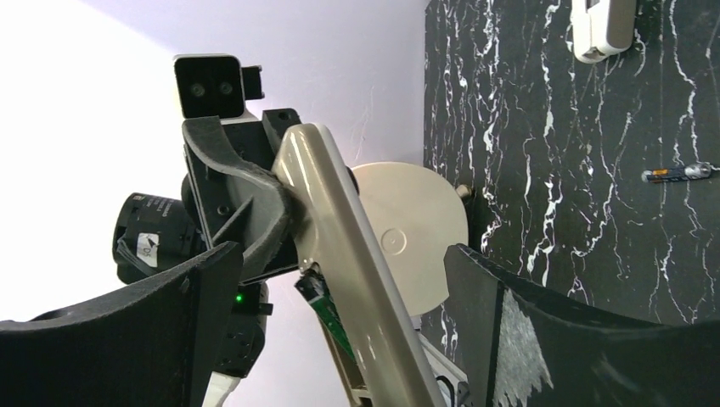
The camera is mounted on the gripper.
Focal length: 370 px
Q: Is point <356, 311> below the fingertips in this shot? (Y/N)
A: Y.
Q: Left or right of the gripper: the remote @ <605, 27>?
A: It's right for the remote @ <605, 27>.
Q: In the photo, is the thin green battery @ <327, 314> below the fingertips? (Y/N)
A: Y.
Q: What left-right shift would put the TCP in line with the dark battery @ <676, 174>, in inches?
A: Just about 9.4 in to the right.
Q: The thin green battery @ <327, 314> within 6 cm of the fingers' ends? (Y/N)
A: Y
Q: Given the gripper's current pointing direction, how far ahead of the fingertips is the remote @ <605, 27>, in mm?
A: Approximately 227 mm.
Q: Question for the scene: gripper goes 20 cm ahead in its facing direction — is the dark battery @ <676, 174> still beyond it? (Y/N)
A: N
